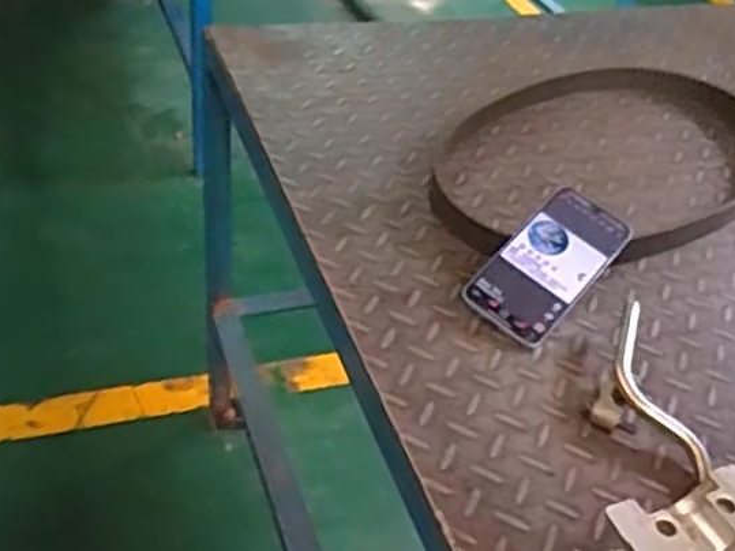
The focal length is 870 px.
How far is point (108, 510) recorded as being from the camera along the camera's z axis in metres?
1.307

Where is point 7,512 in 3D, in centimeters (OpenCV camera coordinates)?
(-52.3, 34.4, 127.8)

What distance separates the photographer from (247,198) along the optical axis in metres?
1.762

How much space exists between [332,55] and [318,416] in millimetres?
659

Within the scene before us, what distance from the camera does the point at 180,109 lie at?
6.476 feet

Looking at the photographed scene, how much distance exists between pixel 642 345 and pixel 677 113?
390 millimetres

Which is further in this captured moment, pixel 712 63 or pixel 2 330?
pixel 2 330

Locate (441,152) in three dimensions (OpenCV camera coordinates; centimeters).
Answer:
(7.2, -12.1, 85.7)

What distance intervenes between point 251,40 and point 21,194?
0.901 metres

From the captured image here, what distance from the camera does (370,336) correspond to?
67.5 centimetres

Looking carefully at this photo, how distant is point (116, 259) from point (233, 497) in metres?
0.560

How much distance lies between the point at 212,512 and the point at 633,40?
35.03 inches

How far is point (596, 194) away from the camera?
0.847m

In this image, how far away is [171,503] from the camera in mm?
1320

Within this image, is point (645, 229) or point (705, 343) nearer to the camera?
point (705, 343)

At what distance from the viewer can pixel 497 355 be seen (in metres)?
0.683

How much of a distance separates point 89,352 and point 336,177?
2.725 ft

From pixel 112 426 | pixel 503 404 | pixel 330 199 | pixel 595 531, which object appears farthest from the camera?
pixel 112 426

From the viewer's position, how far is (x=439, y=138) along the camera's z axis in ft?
2.882

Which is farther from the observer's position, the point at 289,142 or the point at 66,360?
the point at 66,360

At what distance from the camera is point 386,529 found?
1.210 m

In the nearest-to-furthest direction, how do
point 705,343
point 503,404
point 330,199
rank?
point 503,404, point 705,343, point 330,199

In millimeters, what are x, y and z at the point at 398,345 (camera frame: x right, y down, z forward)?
(24, 54, 675)
